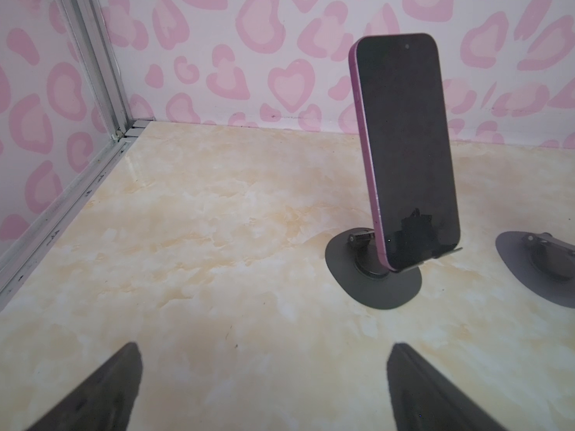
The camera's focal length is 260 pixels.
Query: fingers to the phone located at column 394, row 62 how far
Options: 39.6cm | 18.4cm
Result: 18.4cm
Query: fingers to the dark stand located at column 383, row 289 how far
Options: 30.8cm | 17.2cm
Result: 17.2cm
